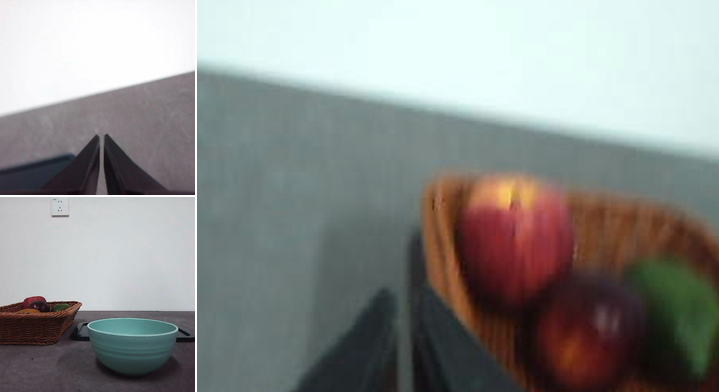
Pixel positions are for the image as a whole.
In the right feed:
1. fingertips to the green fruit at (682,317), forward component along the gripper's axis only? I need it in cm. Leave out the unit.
22.4
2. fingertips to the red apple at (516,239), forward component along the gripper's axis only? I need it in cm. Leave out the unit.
25.7
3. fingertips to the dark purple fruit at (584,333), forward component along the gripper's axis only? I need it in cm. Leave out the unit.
19.9
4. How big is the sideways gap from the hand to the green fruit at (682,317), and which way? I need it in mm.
right 147
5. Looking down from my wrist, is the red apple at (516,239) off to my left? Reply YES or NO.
NO
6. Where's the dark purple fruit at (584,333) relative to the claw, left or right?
right
